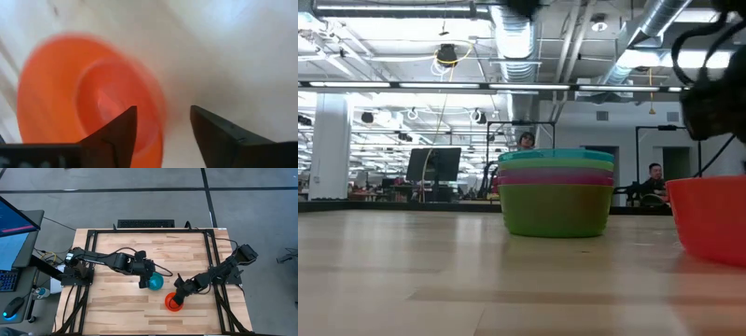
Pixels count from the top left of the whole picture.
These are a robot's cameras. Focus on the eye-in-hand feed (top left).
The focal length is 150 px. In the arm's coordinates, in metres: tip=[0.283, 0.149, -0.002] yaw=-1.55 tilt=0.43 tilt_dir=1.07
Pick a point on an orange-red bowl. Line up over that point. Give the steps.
Orange-red bowl: pixel (88, 93)
Spot straight below the gripper: (167, 106)
Offset right in the picture: about -0.076 m
Offset up in the picture: about 0.006 m
Picture right, in the arm's axes = (cos(yaw), sin(yaw)) = (cos(-1.55), sin(-1.55)) = (0.021, -1.000)
Picture up, in the arm's axes = (-sin(yaw), cos(yaw)) = (1.000, 0.021)
Move = offset right * picture right + offset up * picture up = -0.076 * (0.021, -1.000) + 0.006 * (1.000, 0.021) = (0.004, 0.076) m
Goal = tip + move = (0.283, 0.149) + (0.004, 0.076) = (0.287, 0.225) m
Distance to move = sqrt(0.004^2 + 0.076^2) = 0.076 m
Lined up before the move (within 0.02 m)? 0.076 >= 0.02, so no
